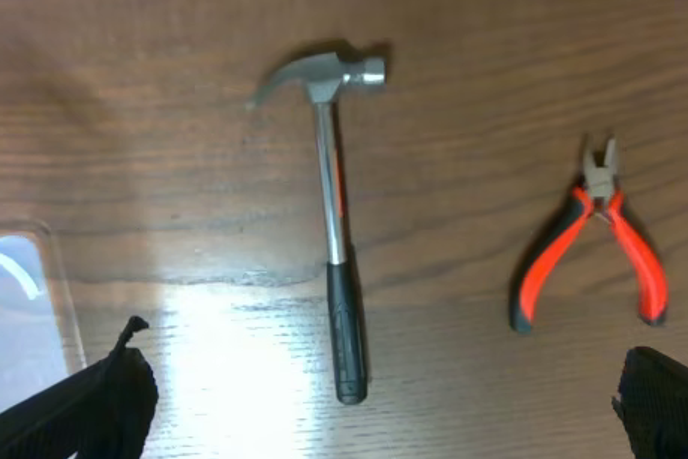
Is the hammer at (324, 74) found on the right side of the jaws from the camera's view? no
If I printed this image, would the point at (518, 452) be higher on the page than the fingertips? no
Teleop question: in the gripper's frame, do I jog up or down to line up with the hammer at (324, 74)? up
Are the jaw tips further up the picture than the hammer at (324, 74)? no
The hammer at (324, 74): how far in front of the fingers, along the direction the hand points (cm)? 16
